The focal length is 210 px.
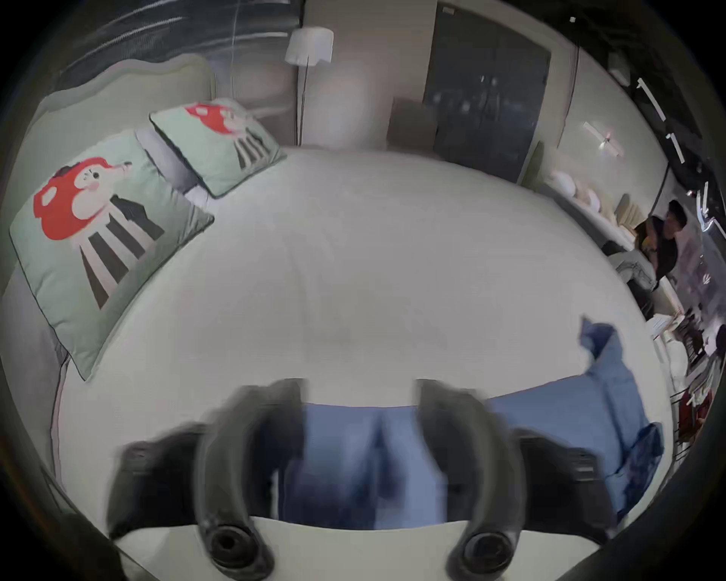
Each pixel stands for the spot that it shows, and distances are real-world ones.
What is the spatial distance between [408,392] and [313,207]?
1.318 ft

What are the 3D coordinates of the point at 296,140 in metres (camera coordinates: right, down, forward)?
(-0.729, -1.623, 1.886)

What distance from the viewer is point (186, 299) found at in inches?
9.76

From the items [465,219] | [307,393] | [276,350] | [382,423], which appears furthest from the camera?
[465,219]

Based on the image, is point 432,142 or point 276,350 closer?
point 276,350

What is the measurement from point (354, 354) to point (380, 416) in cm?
8.0

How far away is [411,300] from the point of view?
0.282 m

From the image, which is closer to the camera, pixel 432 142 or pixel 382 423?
pixel 382 423

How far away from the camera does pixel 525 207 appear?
0.643 meters

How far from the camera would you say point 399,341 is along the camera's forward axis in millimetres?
239

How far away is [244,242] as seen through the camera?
0.342m

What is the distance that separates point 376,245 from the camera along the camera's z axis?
357 mm

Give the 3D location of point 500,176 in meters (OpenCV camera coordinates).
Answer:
(1.773, -1.483, 2.173)

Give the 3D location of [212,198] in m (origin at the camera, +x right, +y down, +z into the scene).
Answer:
(-0.423, -0.258, 0.469)

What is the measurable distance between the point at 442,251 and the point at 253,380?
13.73 inches

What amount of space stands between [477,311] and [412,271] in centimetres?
11.3

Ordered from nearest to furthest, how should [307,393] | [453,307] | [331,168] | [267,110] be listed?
1. [307,393]
2. [453,307]
3. [331,168]
4. [267,110]

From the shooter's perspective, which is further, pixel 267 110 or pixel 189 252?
pixel 267 110

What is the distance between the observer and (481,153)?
200.6 centimetres

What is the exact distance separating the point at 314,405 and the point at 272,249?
10.10 inches

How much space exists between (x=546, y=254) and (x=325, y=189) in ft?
1.973

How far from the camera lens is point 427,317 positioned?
0.867ft

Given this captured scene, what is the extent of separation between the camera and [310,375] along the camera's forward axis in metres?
0.204
